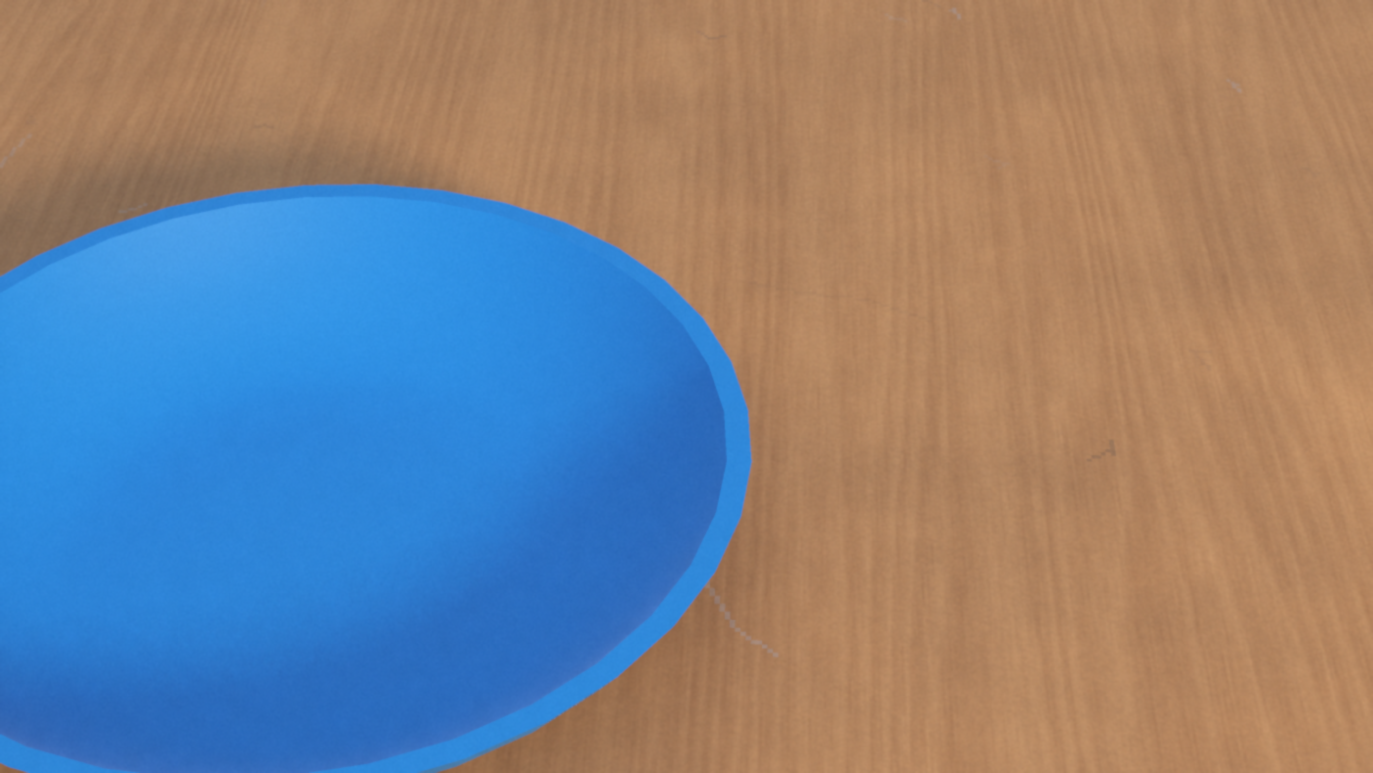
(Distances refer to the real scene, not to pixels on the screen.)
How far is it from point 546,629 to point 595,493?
24mm

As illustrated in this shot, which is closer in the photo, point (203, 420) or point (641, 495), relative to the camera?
point (641, 495)

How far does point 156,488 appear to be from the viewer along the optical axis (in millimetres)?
282

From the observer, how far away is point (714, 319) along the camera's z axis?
31.6 centimetres

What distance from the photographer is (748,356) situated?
0.309 metres

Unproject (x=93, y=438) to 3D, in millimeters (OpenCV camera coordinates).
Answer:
(-79, 7, 287)

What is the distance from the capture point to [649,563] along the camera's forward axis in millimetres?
260

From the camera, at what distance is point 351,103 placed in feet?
1.185

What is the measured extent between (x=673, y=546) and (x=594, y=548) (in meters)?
0.016

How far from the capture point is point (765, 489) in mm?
287

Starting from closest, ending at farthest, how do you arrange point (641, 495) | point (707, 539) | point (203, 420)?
1. point (707, 539)
2. point (641, 495)
3. point (203, 420)

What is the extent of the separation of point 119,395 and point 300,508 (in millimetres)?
33

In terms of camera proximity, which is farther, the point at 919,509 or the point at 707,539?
the point at 919,509

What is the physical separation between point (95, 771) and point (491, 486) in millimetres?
74

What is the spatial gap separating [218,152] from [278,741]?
13.2 cm

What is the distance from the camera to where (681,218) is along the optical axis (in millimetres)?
335

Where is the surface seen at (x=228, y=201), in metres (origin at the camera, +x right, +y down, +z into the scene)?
(-0.064, -0.026, 0.302)

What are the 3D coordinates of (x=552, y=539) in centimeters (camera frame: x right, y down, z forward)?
(-1.7, 1.9, 27.4)

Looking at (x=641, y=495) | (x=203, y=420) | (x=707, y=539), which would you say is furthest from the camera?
(x=203, y=420)

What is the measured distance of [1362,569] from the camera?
27.6 cm

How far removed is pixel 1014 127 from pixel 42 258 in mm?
157

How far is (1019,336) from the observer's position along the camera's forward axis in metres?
0.312
